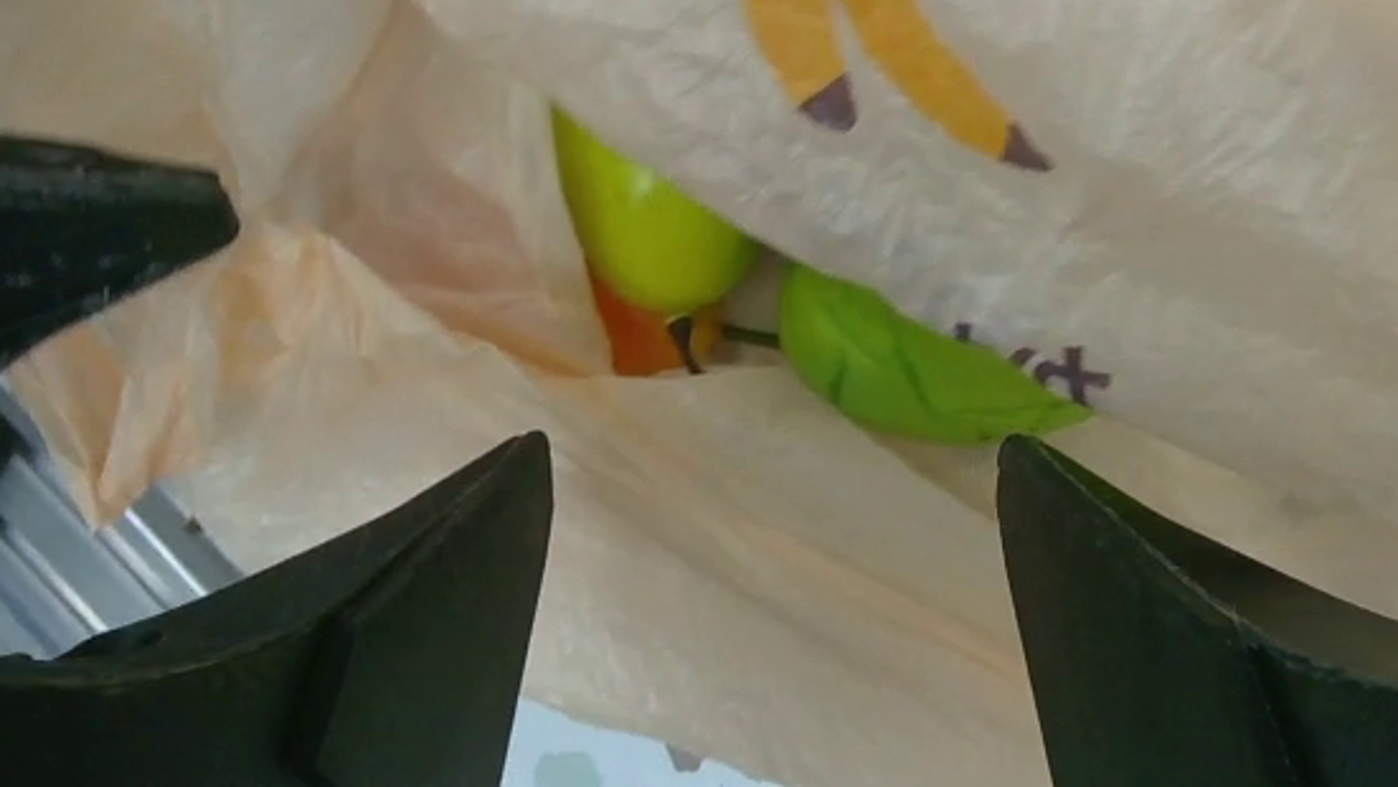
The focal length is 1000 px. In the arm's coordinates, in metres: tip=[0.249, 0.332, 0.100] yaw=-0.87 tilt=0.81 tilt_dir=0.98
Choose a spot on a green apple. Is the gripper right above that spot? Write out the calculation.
Green apple: pixel (648, 224)
Spot straight below the gripper: (826, 420)
Gap right in the picture: about -0.031 m
Gap up in the picture: about 0.035 m
Picture right, in the arm's axes = (cos(yaw), sin(yaw)) = (cos(-0.87), sin(-0.87)) = (0.645, -0.764)
Picture up, in the arm's axes = (-sin(yaw), cos(yaw)) = (0.764, 0.645)
Move = gap right * picture right + gap up * picture up = -0.031 * (0.645, -0.764) + 0.035 * (0.764, 0.645) = (0.007, 0.046) m
New position = tip + move = (0.249, 0.332) + (0.007, 0.046) = (0.256, 0.378) m
Distance to move = sqrt(0.007^2 + 0.046^2) = 0.047 m
Lined up (within 0.02 m)? 0.047 >= 0.02, so no
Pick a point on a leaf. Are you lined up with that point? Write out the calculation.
Leaf: pixel (914, 364)
Spot straight below the gripper: (826, 420)
Gap right in the picture: about 0.017 m
Gap up in the picture: about 0.011 m
Picture right, in the arm's axes = (cos(yaw), sin(yaw)) = (cos(-0.87), sin(-0.87)) = (0.645, -0.764)
Picture up, in the arm's axes = (-sin(yaw), cos(yaw)) = (0.764, 0.645)
Move = gap right * picture right + gap up * picture up = 0.017 * (0.645, -0.764) + 0.011 * (0.764, 0.645) = (0.019, -0.006) m
New position = tip + move = (0.249, 0.332) + (0.019, -0.006) = (0.268, 0.326) m
Distance to move = sqrt(0.019^2 + (-0.006)^2) = 0.01992 m
Lined up (within 0.02 m)? 0.01992 < 0.02, so yes
